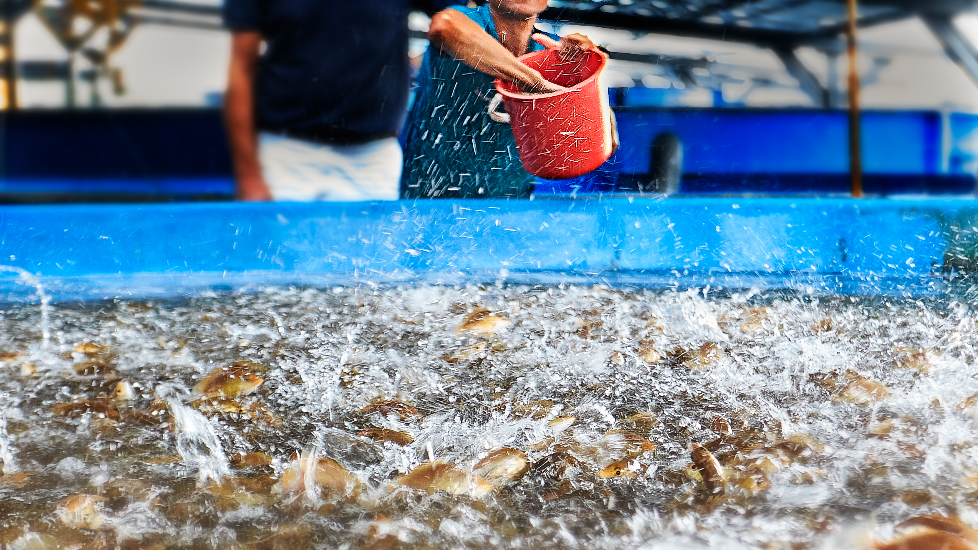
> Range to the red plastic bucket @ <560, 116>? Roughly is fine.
I'd estimate 168 centimetres.
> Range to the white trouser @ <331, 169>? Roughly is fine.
I'd estimate 180 centimetres.
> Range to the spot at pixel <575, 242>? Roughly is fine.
I'd estimate 178 centimetres.
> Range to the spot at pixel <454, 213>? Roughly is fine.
I'd estimate 178 centimetres.
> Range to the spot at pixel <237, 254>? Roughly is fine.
I'd estimate 174 centimetres.
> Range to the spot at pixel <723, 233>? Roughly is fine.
I'd estimate 183 centimetres.
